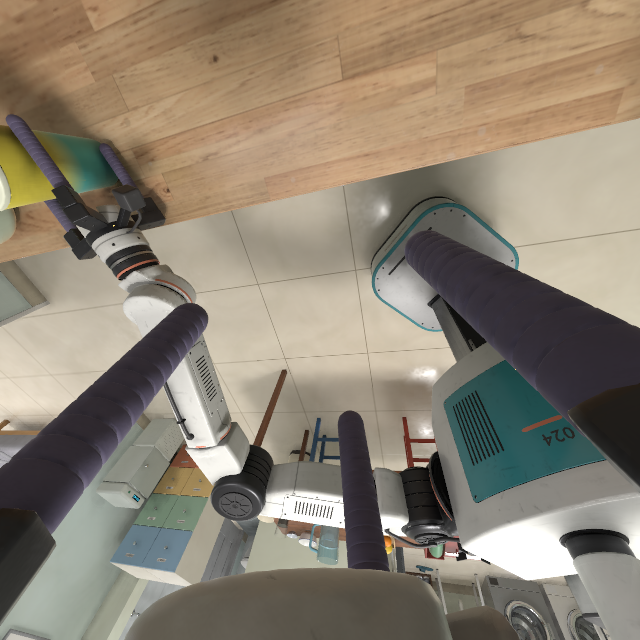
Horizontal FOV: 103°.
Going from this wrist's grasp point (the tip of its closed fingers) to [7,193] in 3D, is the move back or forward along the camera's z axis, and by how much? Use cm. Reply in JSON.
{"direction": "forward", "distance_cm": 15.0}

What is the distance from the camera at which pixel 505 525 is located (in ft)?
1.10

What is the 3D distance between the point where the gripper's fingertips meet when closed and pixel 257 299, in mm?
1533

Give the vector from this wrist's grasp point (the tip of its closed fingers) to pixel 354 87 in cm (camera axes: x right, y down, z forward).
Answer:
(4.5, -31.2, 19.0)

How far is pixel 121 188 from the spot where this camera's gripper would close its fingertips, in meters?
0.36

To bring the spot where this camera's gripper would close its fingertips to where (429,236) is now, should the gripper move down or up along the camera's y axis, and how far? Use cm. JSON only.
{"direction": "up", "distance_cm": 4.0}

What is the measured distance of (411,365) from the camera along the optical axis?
1716 millimetres

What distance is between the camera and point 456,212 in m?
0.96

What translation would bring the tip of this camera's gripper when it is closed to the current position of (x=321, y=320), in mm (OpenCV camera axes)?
(10, -5, 1487)

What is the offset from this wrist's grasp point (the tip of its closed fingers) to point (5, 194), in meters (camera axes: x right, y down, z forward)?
(-0.360, -0.152, 0.149)

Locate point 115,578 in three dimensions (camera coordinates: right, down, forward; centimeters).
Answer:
(-174.4, 220.5, 215.8)

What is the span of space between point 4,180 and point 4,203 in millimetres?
28

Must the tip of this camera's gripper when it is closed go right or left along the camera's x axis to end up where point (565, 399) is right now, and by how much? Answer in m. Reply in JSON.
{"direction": "right", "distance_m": 0.037}

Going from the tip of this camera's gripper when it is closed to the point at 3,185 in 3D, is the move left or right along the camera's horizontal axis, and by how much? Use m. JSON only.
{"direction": "left", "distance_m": 0.355}

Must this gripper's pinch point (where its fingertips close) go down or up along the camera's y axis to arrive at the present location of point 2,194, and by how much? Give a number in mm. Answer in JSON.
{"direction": "up", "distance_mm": 151}

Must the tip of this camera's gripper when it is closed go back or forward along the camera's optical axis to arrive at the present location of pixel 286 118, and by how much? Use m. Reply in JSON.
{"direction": "forward", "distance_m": 0.218}

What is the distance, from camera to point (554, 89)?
0.30 m

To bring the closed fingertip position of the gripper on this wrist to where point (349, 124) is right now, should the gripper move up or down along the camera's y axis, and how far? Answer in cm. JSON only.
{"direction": "up", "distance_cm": 28.0}
